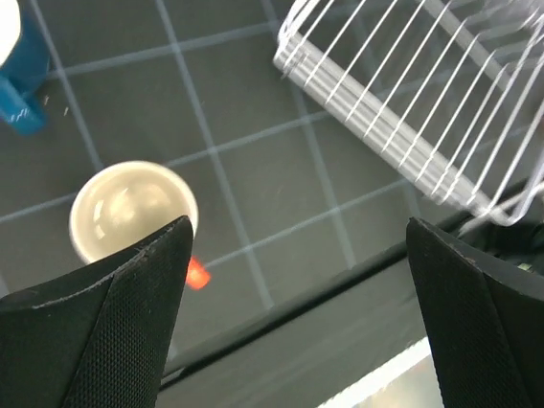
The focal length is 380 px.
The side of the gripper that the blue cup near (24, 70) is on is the left.
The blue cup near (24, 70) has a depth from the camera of 26 centimetres.
